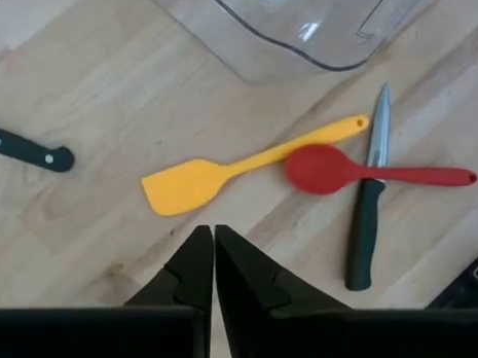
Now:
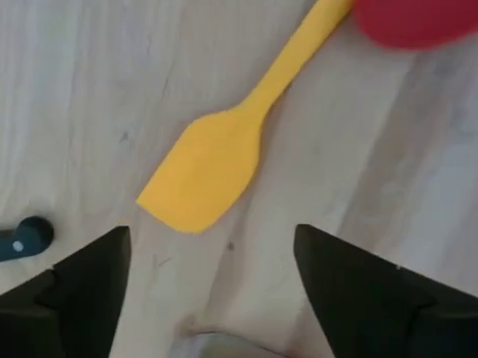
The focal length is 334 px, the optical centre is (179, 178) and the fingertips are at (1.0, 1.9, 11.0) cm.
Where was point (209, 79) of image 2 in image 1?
[218, 146]
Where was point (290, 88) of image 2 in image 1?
[245, 174]
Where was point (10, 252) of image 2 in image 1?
[39, 159]
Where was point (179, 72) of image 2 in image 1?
[207, 133]
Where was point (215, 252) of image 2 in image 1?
[161, 232]
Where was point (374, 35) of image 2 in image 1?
[290, 173]
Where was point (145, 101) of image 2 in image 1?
[182, 134]
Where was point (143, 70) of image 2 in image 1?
[191, 120]
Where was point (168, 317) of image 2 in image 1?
[104, 258]
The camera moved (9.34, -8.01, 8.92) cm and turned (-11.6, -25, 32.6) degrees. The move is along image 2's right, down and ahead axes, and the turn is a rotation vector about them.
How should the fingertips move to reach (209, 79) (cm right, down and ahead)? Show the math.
Same point in image 1: (218, 146)
Lens distortion: small
Without the rotation = (218, 146) rotated by (11.6, 25, -32.6) degrees = (330, 2)
Disparity in x = 330 - 209 = 121 px
Pixels from centre = 330 - 179 = 151 px
Depth = (focal length * move right - pixels from centre * move ahead) / disparity = (334 * 9.34 - 151 * 8.92) / 121 = (3119.56 - 1346.92) / 121 = 1772.64 / 121 = 14.6 cm
Right of the camera = (x - centre x) * depth / focal length = (209 - 179) * 14.6 / 334 = 1.3 cm
Down from the camera = (y - centre y) * depth / focal length = (79 - 178) * 14.6 / 334 = -4.3 cm
Offset = (right, down, depth) - fingertips = (1.3, -4.3, 14.6) - (1.0, 1.9, 11.0) = (0.3, -6.2, 3.6) cm
Would the fingertips close on that exact spot? no
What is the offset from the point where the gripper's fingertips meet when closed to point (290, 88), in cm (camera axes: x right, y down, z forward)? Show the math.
Same point in image 1: (245, 174)
Lens distortion: small
Without the rotation = (245, 174) rotated by (11.6, 25, -32.6) degrees = (381, 8)
Disparity in x = 381 - 290 = 91 px
Pixels from centre = 381 - 179 = 202 px
Depth = (focal length * move right - pixels from centre * move ahead) / disparity = (334 * 9.34 - 202 * 8.92) / 91 = (3119.56 - 1801.84) / 91 = 1317.72 / 91 = 14.5 cm
Right of the camera = (x - centre x) * depth / focal length = (290 - 179) * 14.5 / 334 = 4.8 cm
Down from the camera = (y - centre y) * depth / focal length = (88 - 178) * 14.5 / 334 = -3.9 cm
Offset = (right, down, depth) - fingertips = (4.8, -3.9, 14.5) - (1.0, 1.9, 11.0) = (3.8, -5.8, 3.5) cm
Would the fingertips close on that exact spot? no
